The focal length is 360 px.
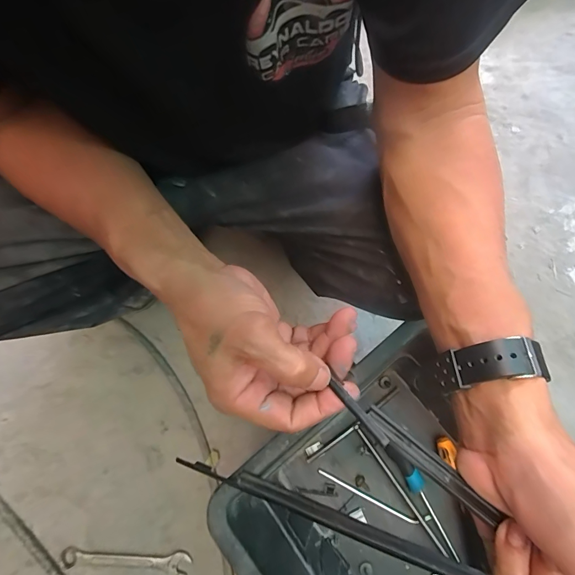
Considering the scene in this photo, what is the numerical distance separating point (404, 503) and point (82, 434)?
522 mm

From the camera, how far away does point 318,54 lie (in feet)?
0.83

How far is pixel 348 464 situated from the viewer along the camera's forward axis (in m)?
0.55

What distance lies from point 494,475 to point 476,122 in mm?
218

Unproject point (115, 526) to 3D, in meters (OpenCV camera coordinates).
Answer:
(-0.255, 0.359, 0.574)

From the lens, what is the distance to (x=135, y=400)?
2.063 ft

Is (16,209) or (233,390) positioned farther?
(16,209)

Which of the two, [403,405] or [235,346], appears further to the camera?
[403,405]

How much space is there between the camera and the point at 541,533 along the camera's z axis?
0.500 feet

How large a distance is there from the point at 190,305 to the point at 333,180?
19.6 centimetres

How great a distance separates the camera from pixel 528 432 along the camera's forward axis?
0.17 metres

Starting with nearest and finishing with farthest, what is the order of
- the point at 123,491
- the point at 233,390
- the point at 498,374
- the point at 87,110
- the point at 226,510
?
1. the point at 498,374
2. the point at 233,390
3. the point at 87,110
4. the point at 226,510
5. the point at 123,491

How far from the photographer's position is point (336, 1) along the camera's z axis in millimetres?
208

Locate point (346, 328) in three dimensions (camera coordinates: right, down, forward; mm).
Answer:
(40, 27, 237)

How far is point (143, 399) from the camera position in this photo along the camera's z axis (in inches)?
24.69

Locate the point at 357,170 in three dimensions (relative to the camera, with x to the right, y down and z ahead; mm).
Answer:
(68, -111, 341)

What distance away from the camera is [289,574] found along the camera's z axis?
1.237 ft

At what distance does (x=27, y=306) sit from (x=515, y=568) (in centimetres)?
39.7

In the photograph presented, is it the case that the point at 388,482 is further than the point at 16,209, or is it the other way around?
the point at 388,482

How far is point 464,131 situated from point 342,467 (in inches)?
19.45

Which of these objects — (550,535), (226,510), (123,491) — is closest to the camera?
(550,535)

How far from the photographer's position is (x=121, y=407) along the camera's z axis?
0.63m

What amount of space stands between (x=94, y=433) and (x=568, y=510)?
663 millimetres
